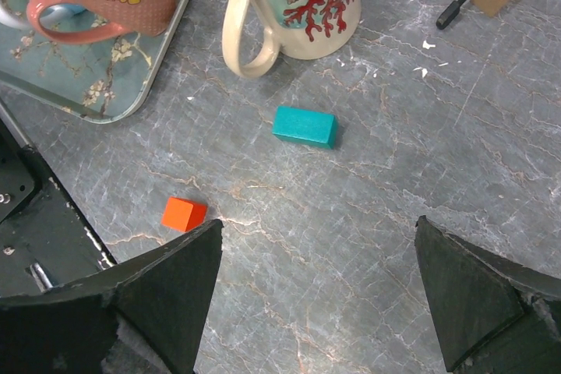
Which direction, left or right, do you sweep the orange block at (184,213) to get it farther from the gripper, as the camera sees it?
Left.
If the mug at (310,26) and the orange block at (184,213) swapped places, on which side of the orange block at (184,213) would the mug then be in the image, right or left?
Left.
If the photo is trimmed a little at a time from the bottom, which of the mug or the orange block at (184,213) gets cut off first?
The orange block.
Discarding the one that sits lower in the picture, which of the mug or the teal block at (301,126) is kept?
The mug.
